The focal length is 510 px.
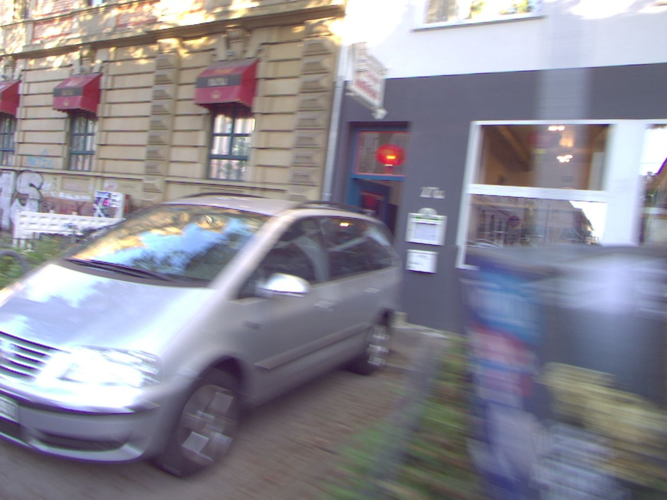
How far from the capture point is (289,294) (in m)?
3.42

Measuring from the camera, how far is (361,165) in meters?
10.3

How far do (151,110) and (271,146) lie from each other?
3440 mm

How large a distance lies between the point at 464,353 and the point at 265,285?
4.20 meters

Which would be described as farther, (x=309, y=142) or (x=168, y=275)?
(x=309, y=142)

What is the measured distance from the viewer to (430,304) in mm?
8123

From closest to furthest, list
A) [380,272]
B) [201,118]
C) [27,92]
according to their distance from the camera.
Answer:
1. [380,272]
2. [201,118]
3. [27,92]

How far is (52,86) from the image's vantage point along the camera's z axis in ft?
42.4

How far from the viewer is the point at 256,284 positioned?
11.3 feet

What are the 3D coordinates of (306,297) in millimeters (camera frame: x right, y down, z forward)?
(-198, 325, 3617)

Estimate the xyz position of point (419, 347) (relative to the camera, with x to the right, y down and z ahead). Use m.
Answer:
(1.14, 1.25, 6.86)

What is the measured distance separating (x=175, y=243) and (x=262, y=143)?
20.7 ft

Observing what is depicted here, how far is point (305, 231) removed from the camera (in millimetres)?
5243

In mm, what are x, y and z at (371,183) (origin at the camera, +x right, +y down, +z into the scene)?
(688, -1172, 9489)

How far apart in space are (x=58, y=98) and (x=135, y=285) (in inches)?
437

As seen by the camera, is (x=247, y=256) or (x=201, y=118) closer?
(x=247, y=256)

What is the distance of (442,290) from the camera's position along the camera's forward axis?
8041 mm

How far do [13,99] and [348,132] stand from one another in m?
10.3

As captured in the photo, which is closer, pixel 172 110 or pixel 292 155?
pixel 292 155

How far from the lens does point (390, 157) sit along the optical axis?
8907 mm

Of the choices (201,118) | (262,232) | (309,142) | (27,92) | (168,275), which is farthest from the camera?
(27,92)

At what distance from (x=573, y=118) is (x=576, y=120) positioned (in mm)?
13

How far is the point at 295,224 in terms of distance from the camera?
13.0 ft
